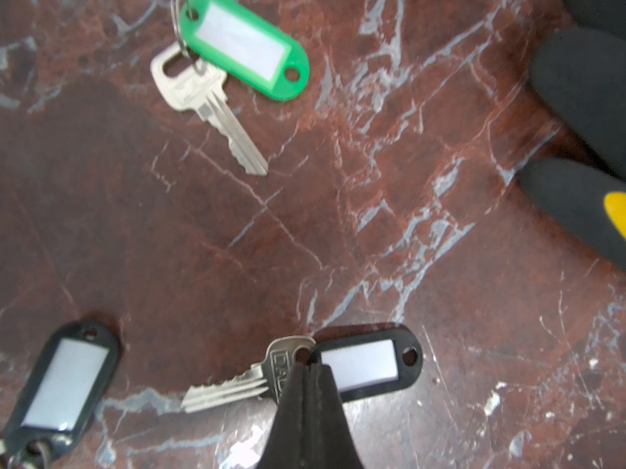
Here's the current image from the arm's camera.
- measured distance the black-tagged key at (368, 364) to the green-tagged key at (244, 44) (meters): 0.123
- the green-tagged key at (244, 44) - width (meters): 0.022
